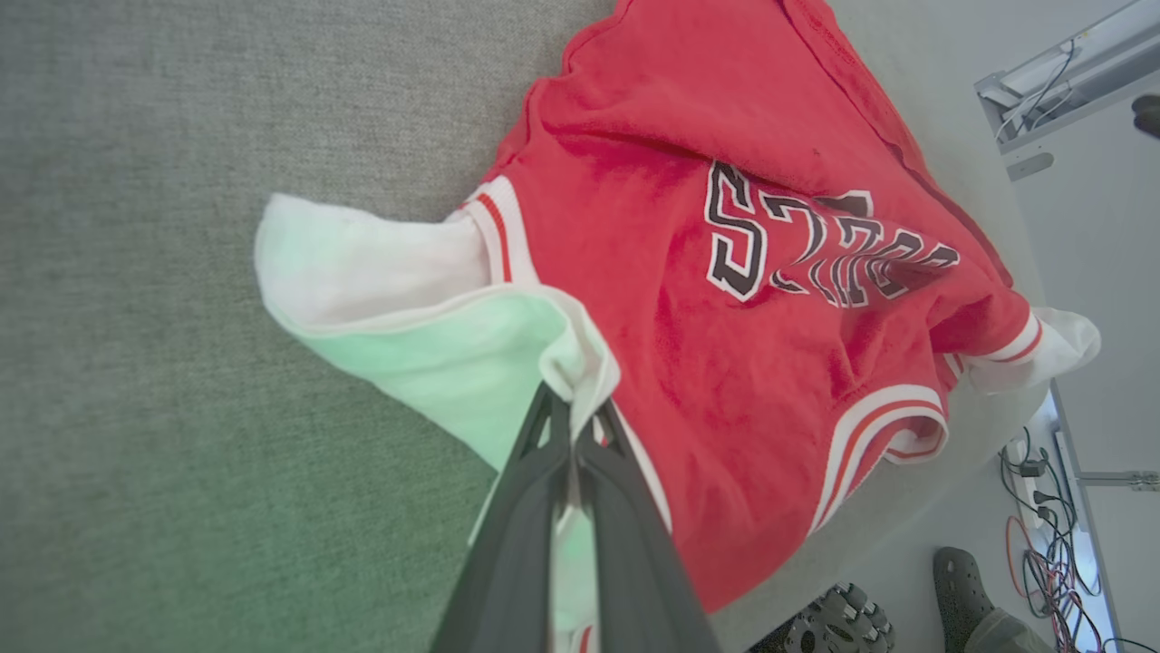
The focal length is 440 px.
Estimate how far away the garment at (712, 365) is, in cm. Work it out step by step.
Actual span ~ 20.1 cm
Endpoints: (529, 93), (821, 526)
Span in pixels = sqrt((821 - 529)**2 + (526 - 93)**2) = 522 px
Depth = focal length * actual span / span in pixels = 440 * 20.1 / 522 = 16.9 cm
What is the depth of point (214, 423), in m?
0.106
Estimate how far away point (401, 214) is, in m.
0.132
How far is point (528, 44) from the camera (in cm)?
16.5
